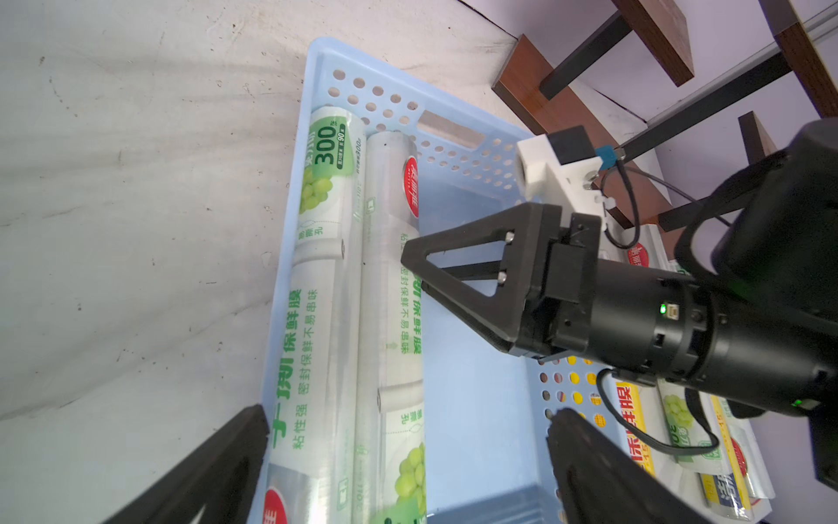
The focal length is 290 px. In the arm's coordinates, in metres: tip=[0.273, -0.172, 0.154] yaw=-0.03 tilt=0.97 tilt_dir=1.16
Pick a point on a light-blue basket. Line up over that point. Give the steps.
Light-blue basket: pixel (487, 394)
Where the gripper would land: (339, 411)
Gap right in the picture ≈ 0.150 m
Gap up in the picture ≈ 0.007 m
Picture right, in the arm's axes = (cos(yaw), sin(yaw)) = (cos(-0.03), sin(-0.03)) = (1.000, -0.030)
Picture up, in the arm's axes = (-sin(yaw), cos(yaw)) = (0.030, 1.000)
Move = gap right × picture right + gap up × picture up = 0.150 × (1.000, -0.030) + 0.007 × (0.030, 1.000) = (0.150, 0.003) m
Goal = tip + move = (0.273, -0.172) + (0.150, 0.003) = (0.423, -0.169) m
Length of the move = √(0.150² + 0.003²) = 0.150 m
Lined up before moving (within 0.02 m)? 0.150 ≥ 0.02, so no
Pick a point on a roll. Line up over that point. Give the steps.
Roll: pixel (312, 426)
Where the gripper would land: (339, 411)
Gap right in the picture ≈ -0.014 m
Gap up in the picture ≈ -0.007 m
Picture right, in the arm's axes = (cos(yaw), sin(yaw)) = (cos(-0.03), sin(-0.03)) = (1.000, -0.030)
Picture up, in the arm's axes = (-sin(yaw), cos(yaw)) = (0.030, 1.000)
Move = gap right × picture right + gap up × picture up = -0.014 × (1.000, -0.030) + (-0.007) × (0.030, 1.000) = (-0.014, -0.007) m
Goal = tip + move = (0.273, -0.172) + (-0.014, -0.007) = (0.259, -0.179) m
Length of the move = √((-0.014)² + (-0.007)²) = 0.016 m
Lined up before moving (within 0.02 m)? 0.016 < 0.02, so yes
